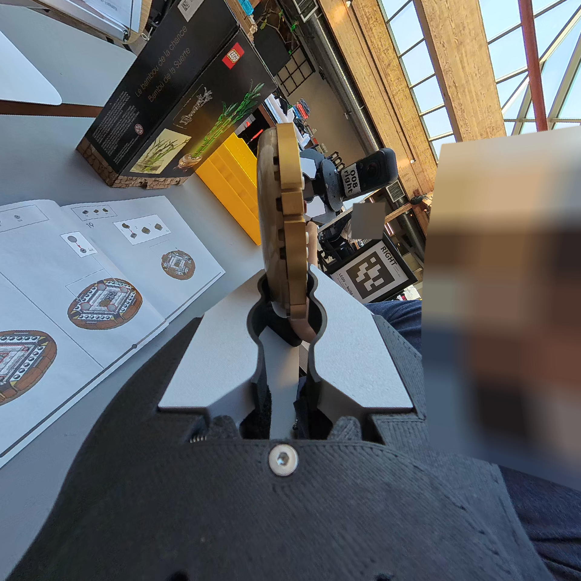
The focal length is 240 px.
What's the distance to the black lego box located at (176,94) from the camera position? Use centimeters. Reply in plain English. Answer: From the lens, the black lego box located at (176,94) is about 28.8 centimetres away.
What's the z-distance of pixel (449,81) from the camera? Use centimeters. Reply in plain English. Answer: The distance between the lens and pixel (449,81) is 346.4 centimetres.
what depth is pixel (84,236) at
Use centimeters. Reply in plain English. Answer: Judging by eye, pixel (84,236) is 26.7 centimetres from the camera.
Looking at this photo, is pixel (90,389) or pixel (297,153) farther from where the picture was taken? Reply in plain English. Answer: Looking at pixel (90,389) and pixel (297,153), the one further back is pixel (90,389).
